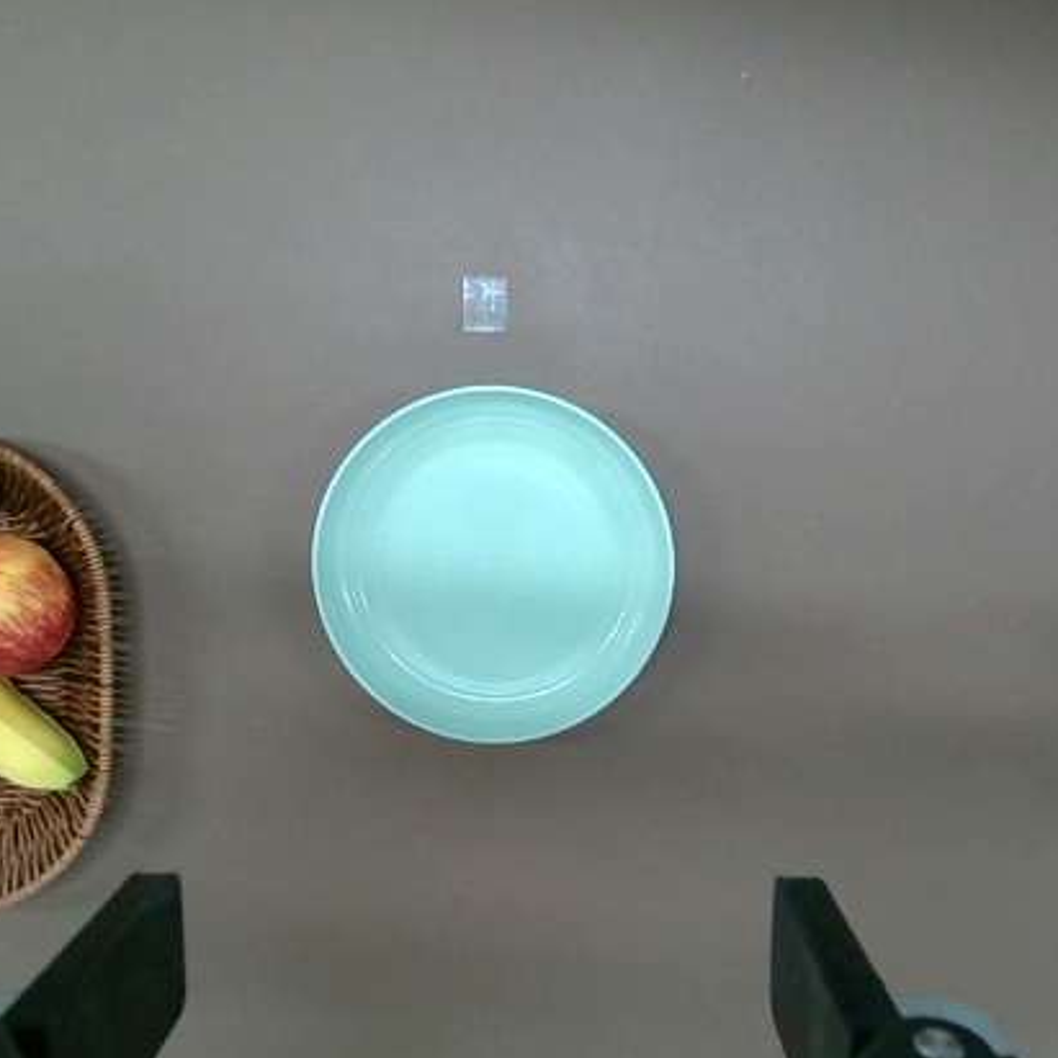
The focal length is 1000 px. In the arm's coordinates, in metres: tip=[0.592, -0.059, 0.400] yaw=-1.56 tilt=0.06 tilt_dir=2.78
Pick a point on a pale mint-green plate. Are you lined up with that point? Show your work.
Pale mint-green plate: at (492, 541)
Spot straight below the gripper: (540, 530)
Offset right in the image ≈ -0.027 m
Offset up in the image ≈ -0.006 m
Image right, in the arm's axes = (cos(yaw), sin(yaw)) = (cos(-1.56), sin(-1.56)) = (0.011, -1.000)
Image up, in the arm's axes = (-sin(yaw), cos(yaw)) = (1.000, 0.011)
Move = offset right · image right + offset up · image up = -0.027 · (0.011, -1.000) + (-0.006) · (1.000, 0.011) = (-0.006, 0.027) m
Goal = tip + move = (0.592, -0.059) + (-0.006, 0.027) = (0.586, -0.032) m
Distance to move = √((-0.006)² + 0.027²) = 0.028 m
Lined up (within 0.02 m)? 0.028 ≥ 0.02, so no
